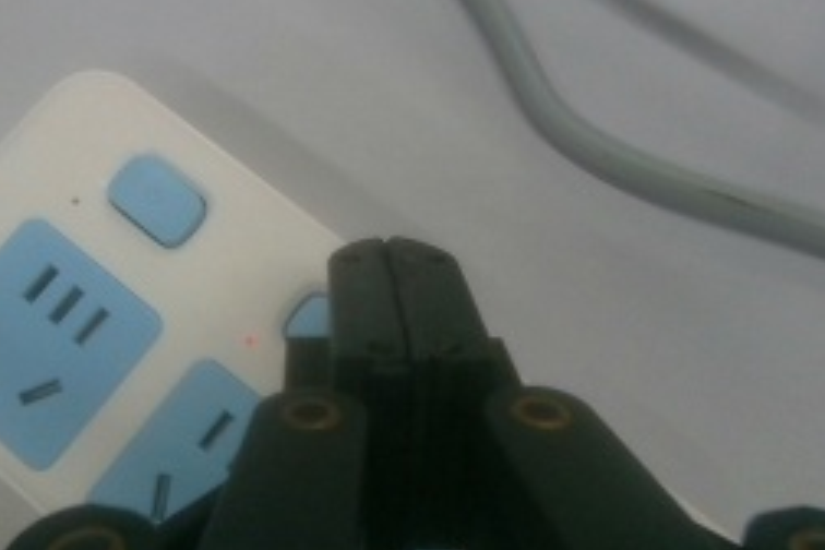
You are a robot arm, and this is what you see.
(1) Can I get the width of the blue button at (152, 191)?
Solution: 1.2 cm
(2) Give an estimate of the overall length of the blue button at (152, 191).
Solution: 1.8 cm
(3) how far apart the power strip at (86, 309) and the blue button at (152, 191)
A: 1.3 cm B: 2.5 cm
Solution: B: 2.5 cm
